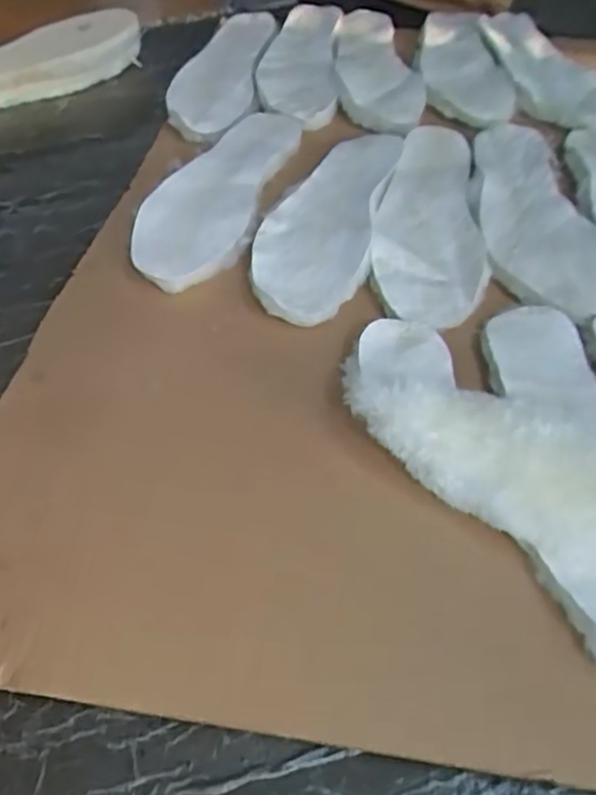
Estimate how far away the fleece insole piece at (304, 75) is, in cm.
70.3
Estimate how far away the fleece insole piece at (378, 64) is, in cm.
69.3
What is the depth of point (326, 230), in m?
0.520
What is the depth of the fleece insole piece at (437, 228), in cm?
52.1
